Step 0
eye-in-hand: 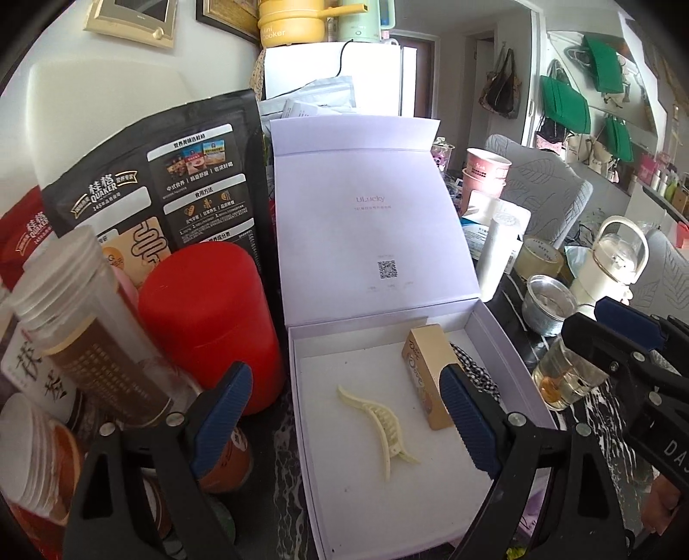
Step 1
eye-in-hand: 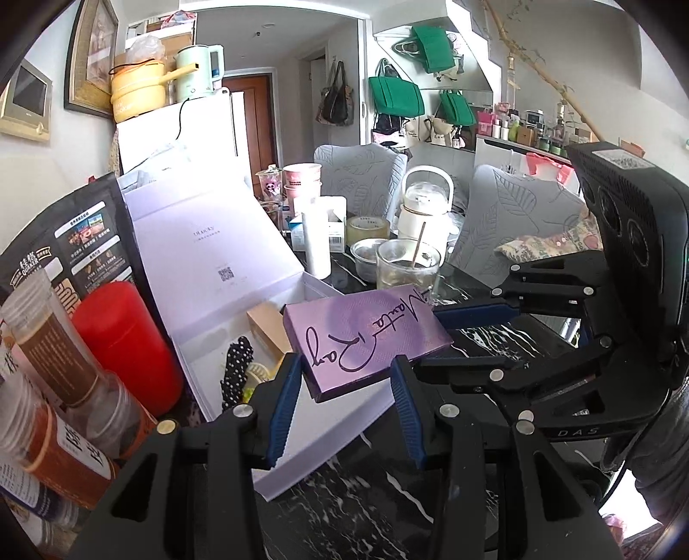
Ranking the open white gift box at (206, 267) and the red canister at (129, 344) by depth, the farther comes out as the open white gift box.
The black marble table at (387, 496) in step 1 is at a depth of 19.0 cm.
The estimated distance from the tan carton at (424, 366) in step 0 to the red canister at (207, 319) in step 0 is 19.0 cm.
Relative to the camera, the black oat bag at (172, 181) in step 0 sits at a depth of 18.8 cm.
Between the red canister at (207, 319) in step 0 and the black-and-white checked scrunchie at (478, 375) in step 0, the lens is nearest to the red canister.
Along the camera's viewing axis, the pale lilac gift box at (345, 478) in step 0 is 19.2 cm out.
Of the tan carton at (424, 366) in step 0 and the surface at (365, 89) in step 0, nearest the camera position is the tan carton at (424, 366) in step 0.
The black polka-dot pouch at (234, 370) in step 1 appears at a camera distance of 26.9 cm.
